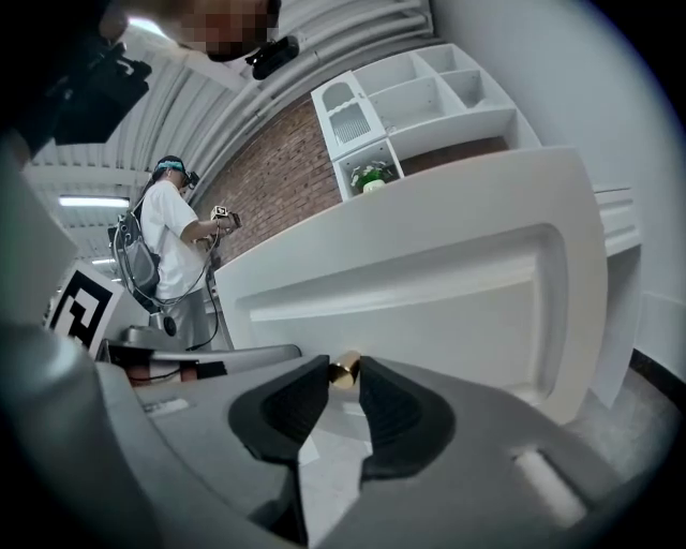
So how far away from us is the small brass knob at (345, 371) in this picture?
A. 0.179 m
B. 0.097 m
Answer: B
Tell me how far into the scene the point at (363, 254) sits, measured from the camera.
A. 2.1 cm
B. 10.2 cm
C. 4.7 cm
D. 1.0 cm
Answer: B
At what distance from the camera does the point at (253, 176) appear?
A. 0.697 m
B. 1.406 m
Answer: B
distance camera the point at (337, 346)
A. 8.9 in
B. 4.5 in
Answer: B
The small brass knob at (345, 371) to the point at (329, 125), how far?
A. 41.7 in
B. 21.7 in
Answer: A
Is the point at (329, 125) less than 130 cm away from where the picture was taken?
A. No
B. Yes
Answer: B
